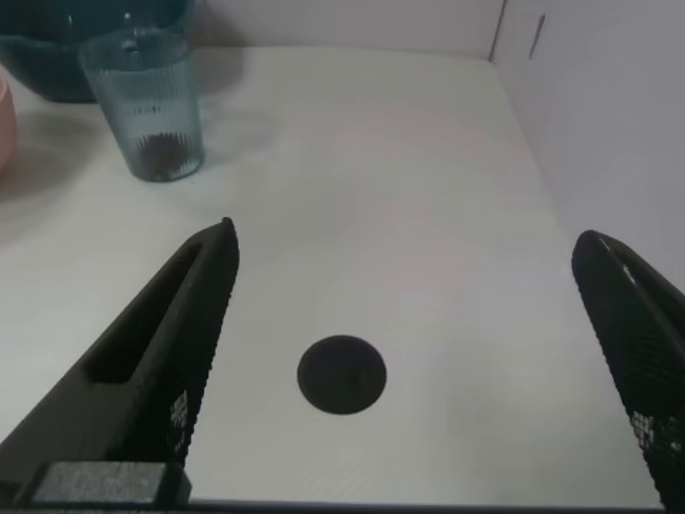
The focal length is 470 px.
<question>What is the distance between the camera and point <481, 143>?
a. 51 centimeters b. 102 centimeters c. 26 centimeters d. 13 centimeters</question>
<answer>a</answer>
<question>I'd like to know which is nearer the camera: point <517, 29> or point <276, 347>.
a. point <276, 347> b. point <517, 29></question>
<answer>a</answer>
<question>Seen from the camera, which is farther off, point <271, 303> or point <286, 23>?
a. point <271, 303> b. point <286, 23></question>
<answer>b</answer>
